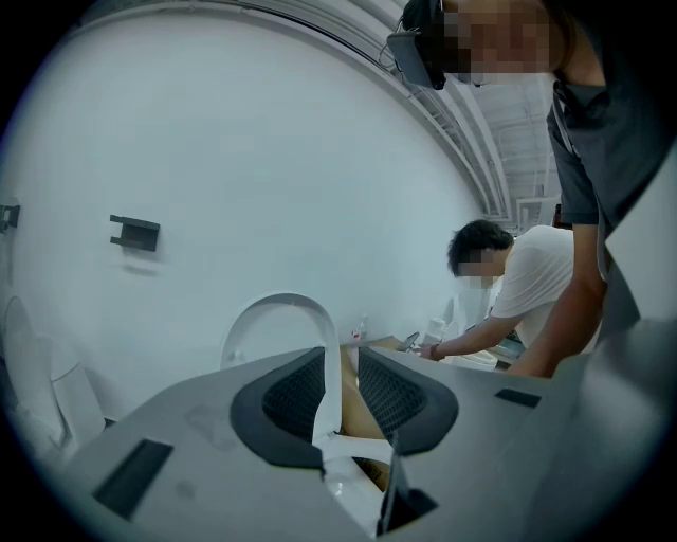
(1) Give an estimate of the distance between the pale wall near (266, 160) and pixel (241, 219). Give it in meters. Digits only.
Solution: 0.258
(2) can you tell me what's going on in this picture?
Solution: a fisheye view past a gripper's two dark fingers shows a raised toilet seat by a white wall, with two people leaning over on the right.
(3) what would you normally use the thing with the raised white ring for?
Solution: it's a toilet seat, which people sit on when using the toilet.
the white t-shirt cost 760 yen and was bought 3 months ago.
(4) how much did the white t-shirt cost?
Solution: 760 yen
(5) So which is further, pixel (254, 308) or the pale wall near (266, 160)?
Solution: pale wall near (266, 160)
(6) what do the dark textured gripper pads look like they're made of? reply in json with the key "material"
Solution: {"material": "rubber"}
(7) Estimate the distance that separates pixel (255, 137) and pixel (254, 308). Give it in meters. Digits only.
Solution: 0.649
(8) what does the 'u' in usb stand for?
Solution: universal
